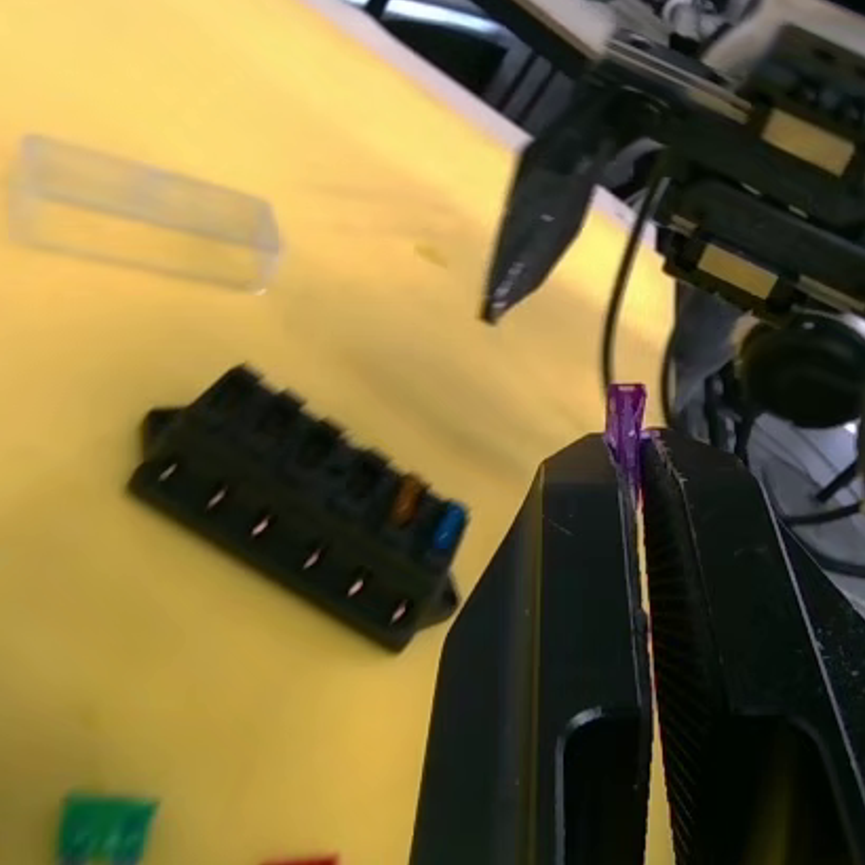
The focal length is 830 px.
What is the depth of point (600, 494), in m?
0.076
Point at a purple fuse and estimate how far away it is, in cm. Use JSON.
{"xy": [623, 410], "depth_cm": 10.1}
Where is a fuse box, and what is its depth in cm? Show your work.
Pixel: (290, 503)
Edges: (154, 410), (456, 592)
Size in pixels = √((456 - 154)² + (592 - 410)²) = 353 px
True size ≈ 10.6 cm
Distance = focal length × true size / size in pixels = 830 × 10.6 / 353 = 24.9 cm
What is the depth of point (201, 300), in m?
0.310
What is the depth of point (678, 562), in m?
0.070
